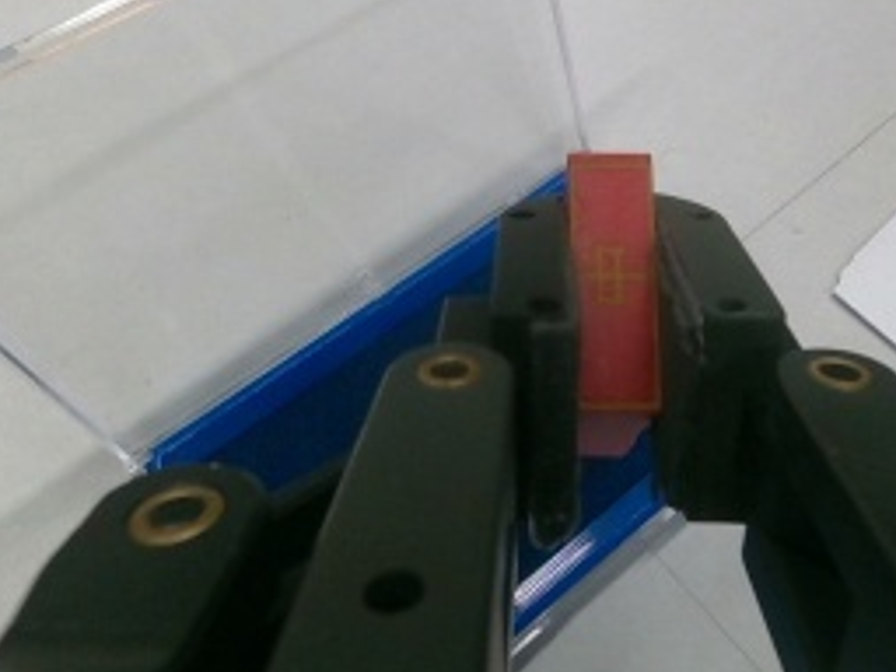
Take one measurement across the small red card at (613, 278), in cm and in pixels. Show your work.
Physical span ≈ 4.3 cm
Edges: (608, 154), (621, 451)
Span in the image = √((621 − 608)² + (451 − 154)²) = 297 px
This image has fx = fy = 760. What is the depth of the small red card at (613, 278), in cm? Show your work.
Depth = focal length × physical span / span in the image = 760 × 4.3 / 297 = 11.0 cm
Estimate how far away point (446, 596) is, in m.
0.053
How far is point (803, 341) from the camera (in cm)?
20.4
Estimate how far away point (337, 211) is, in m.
0.215
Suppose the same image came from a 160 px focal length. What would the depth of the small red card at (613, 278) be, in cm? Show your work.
Depth = focal length × physical span / span in the image = 160 × 4.3 / 297 = 2.3 cm
